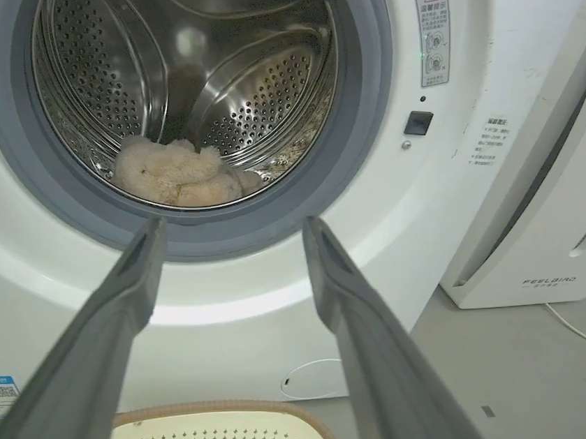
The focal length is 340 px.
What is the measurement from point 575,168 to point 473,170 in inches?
15.75

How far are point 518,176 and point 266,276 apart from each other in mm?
546

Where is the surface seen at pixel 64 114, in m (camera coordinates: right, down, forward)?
(-0.250, -0.115, 0.339)

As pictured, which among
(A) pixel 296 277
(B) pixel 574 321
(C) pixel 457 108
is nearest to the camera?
(C) pixel 457 108

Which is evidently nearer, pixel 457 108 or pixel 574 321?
pixel 457 108

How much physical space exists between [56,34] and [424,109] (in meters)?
0.363

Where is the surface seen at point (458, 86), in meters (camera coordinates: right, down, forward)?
(0.146, -0.118, 0.320)

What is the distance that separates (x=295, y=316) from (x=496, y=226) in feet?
1.715

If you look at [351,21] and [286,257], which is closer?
[351,21]

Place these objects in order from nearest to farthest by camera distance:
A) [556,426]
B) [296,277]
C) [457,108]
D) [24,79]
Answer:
1. [24,79]
2. [457,108]
3. [296,277]
4. [556,426]

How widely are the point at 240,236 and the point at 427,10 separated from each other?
0.260 meters

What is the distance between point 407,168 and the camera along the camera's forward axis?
36.5cm

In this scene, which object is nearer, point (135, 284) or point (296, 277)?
point (135, 284)

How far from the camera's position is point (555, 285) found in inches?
33.60

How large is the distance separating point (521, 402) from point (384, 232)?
1.755ft

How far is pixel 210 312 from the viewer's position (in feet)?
1.323

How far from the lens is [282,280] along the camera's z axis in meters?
0.415

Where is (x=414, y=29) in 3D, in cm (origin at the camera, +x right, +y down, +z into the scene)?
(9.8, -15.4, 28.5)

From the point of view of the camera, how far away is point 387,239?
1.290 ft

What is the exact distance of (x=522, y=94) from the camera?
0.325 m

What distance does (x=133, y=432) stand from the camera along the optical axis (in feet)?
1.227

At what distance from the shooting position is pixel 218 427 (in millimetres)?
417

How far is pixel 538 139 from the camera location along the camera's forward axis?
64.2 cm
